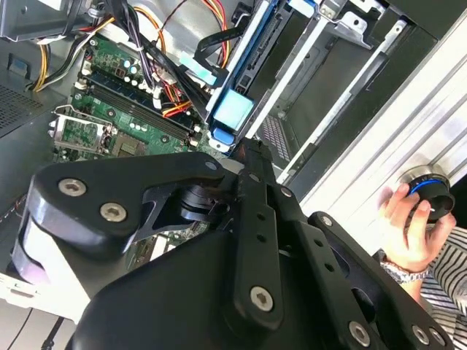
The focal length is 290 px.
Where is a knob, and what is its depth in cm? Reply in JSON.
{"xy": [427, 180], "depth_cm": 40.4}
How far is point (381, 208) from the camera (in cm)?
44.3
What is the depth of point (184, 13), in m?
0.326
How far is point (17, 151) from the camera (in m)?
0.310
